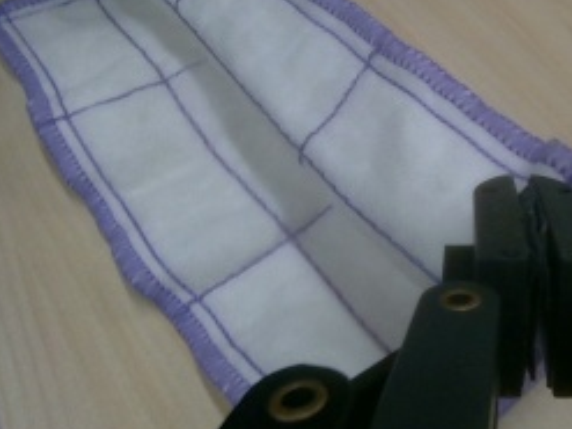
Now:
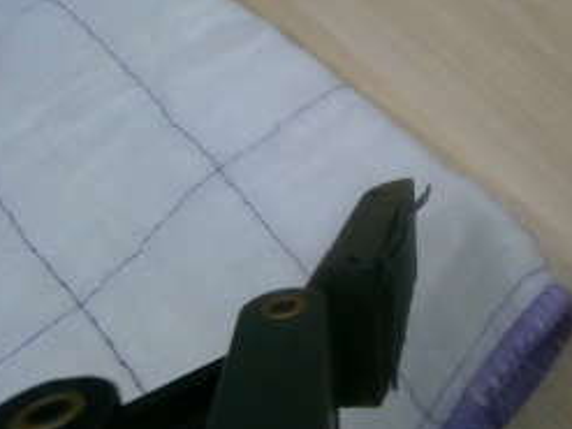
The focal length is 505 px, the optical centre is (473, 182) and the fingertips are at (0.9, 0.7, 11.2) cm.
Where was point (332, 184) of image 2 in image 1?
[447, 177]
